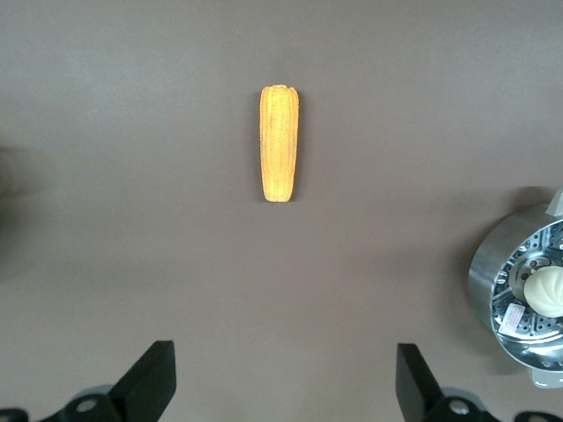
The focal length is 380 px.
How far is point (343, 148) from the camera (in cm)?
54.2
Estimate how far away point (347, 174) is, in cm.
55.1
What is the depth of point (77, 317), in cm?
59.1
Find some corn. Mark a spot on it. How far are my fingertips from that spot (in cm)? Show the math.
Where the fingertips would meet: at (289, 352), depth ≈ 16.4 cm
Corn: at (278, 98), depth ≈ 48.0 cm
Ahead = object depth − fingertip depth = 48.0 − 16.4 = 31.6 cm
Right of the fingertips ≈ -3.5 cm
Down from the fingertips ≈ -20.8 cm
Straight-line distance = √(ahead² + right² + down²) = √(31.6² + (-3.5)² + (-20.8)²) = 38.0 cm
